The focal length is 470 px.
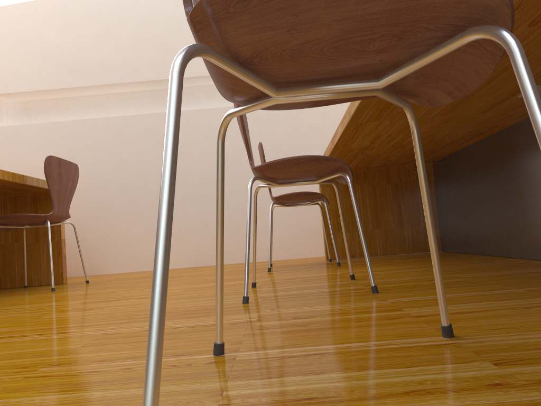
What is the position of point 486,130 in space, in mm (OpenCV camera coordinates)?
(936, -313, 2031)

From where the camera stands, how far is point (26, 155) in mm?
3632

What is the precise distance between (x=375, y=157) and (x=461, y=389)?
6.98 feet

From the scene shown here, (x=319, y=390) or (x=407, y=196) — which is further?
(x=407, y=196)

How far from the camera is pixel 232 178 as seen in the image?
11.8 ft

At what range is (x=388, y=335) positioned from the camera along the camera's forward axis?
77 cm

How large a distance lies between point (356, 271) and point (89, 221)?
2373 mm

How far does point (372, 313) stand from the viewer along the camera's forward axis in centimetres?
98

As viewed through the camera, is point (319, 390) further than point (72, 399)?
No

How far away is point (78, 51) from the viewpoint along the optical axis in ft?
12.1

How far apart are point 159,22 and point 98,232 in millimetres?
1708

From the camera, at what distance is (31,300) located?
1.93 m

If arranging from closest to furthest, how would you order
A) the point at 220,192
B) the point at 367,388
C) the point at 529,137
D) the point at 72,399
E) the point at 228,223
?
the point at 367,388
the point at 72,399
the point at 220,192
the point at 529,137
the point at 228,223

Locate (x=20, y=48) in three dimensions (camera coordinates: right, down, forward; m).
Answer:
(-1.97, -1.22, 3.69)

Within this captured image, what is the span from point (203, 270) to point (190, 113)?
1320mm

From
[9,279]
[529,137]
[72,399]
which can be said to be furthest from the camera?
[9,279]

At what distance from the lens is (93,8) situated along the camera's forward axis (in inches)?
146

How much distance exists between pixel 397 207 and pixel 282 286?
1.54m

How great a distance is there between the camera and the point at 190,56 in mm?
418

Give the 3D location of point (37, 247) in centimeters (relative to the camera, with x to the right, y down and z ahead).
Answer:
(-139, 27, 281)

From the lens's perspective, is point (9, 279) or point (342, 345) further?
point (9, 279)

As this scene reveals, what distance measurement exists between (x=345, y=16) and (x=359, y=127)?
137 cm

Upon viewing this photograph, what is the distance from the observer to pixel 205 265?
354cm
